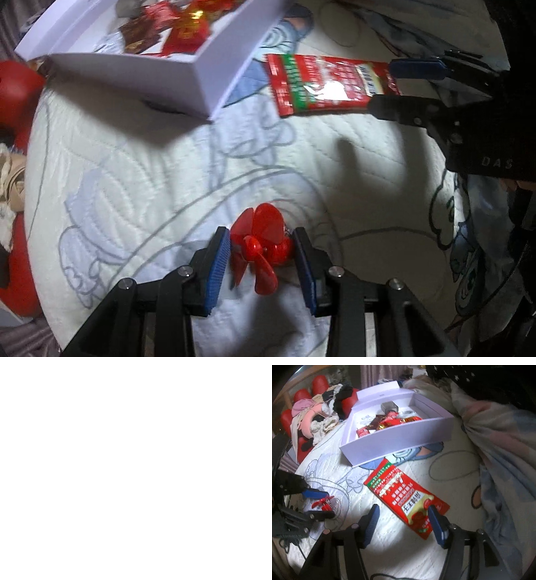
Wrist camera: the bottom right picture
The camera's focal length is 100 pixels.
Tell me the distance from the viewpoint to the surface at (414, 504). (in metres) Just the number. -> 0.138
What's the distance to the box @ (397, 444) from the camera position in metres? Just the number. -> 0.178
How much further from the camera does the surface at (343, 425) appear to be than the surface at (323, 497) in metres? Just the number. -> 0.122
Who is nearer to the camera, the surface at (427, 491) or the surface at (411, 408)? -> surface at (427, 491)
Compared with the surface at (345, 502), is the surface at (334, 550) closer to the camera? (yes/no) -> Yes.
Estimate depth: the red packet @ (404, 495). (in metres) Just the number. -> 0.144
